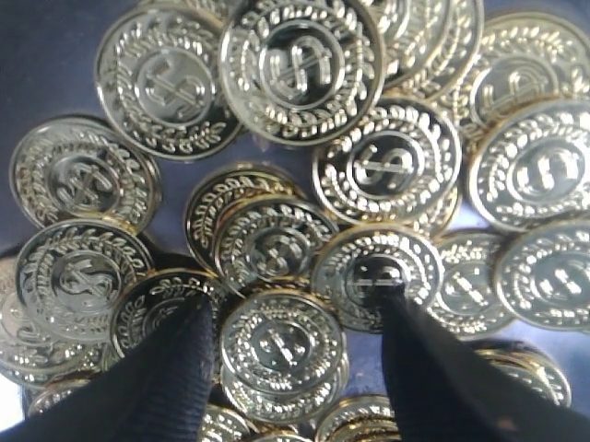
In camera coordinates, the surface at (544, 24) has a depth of 9.6 cm.
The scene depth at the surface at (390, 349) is 11.1 cm.
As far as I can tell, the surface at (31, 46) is 10.1 cm from the camera.
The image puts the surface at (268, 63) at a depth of 9.8 cm.
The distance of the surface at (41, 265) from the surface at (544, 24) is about 13.1 cm.
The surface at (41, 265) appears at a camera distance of 11.8 cm.
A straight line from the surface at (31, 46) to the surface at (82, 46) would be 1.1 cm long.
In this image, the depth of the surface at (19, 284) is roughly 12.0 cm.
